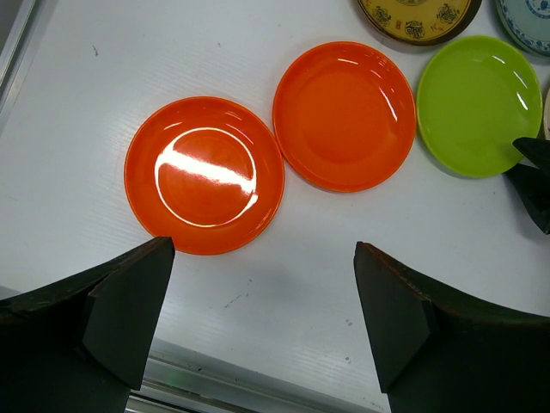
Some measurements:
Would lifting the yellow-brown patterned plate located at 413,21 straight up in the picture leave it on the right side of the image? yes
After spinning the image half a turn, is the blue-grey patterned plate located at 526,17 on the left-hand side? yes
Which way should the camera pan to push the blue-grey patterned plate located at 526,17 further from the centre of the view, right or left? left
